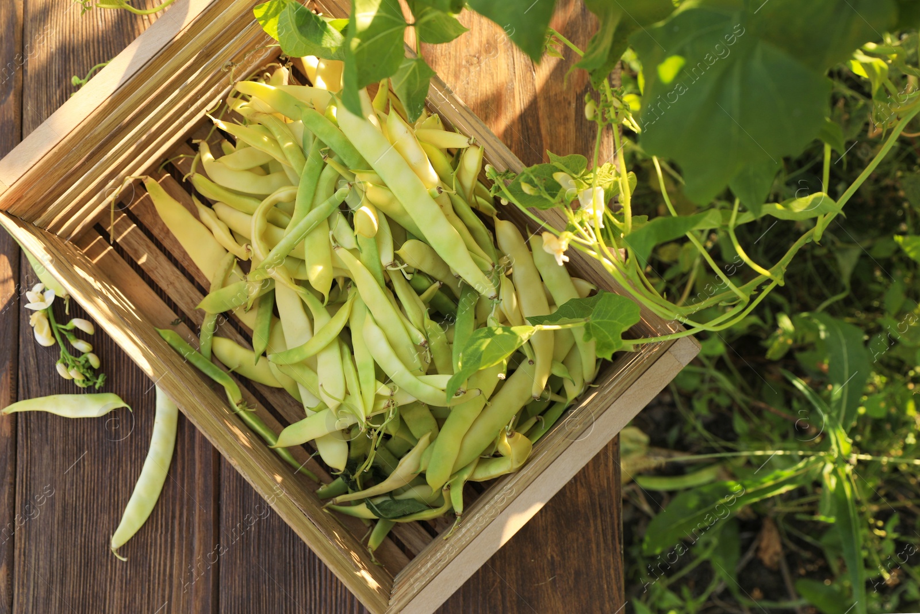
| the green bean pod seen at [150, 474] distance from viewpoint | 21.9 inches |
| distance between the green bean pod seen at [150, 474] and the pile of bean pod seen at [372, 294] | 8.3 inches |
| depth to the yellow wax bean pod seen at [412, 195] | 18.8 inches |
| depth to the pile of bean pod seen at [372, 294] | 19.5 inches |
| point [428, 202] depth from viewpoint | 18.8 inches |
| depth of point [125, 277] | 21.9 inches |
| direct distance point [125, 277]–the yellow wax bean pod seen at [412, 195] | 8.7 inches |
